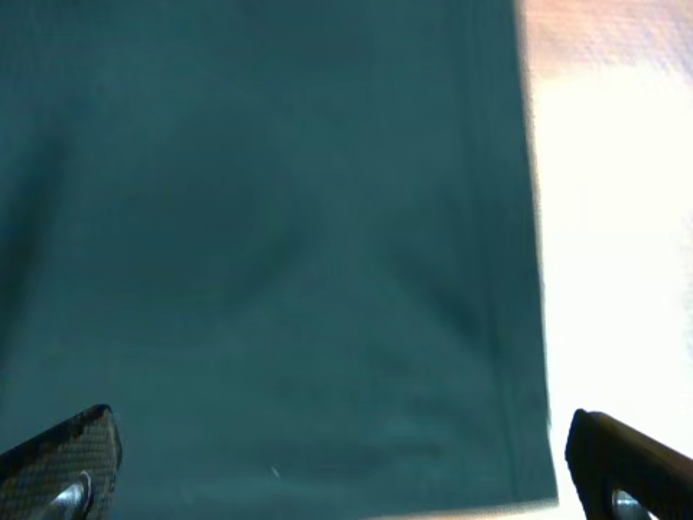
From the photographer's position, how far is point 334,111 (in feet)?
0.547

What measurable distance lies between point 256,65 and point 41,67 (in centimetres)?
7.6

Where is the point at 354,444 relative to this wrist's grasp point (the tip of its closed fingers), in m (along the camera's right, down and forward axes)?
(0.003, 0.054, 0.131)

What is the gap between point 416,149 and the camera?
6.73 inches

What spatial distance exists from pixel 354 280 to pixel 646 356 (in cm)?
13.4

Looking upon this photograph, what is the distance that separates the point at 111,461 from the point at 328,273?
111 mm

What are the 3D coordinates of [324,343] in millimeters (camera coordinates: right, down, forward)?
(-10, 36, 204)

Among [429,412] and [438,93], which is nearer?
[438,93]

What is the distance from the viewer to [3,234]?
18.9 centimetres

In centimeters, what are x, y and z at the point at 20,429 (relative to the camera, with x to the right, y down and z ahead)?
(-15.9, 8.3, 22.9)

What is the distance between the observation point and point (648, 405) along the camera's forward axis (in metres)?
0.214

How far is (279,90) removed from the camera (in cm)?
16.4

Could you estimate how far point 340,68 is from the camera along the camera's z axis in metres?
0.161

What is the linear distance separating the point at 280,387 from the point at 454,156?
0.126 metres

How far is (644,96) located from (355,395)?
0.165 m

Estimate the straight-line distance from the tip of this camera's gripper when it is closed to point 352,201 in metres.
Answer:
0.102

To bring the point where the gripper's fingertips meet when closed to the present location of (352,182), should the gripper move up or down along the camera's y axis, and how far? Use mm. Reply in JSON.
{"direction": "up", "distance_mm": 64}

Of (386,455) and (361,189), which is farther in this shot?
(386,455)

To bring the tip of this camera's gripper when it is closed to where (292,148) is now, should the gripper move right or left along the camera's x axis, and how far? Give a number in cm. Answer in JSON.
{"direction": "left", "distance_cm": 2.1}

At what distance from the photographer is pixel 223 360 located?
0.209 meters

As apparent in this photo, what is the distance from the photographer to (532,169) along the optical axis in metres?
0.173

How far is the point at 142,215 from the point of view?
0.184 m

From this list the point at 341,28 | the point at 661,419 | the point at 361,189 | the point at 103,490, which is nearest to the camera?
the point at 103,490

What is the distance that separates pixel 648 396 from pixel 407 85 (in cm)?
17.8

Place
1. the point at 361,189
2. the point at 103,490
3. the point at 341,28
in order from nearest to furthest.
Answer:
the point at 103,490
the point at 341,28
the point at 361,189

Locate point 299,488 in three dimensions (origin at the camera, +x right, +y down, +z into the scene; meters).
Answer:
(-0.024, 0.116, 0.238)

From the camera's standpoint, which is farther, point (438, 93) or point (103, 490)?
point (438, 93)
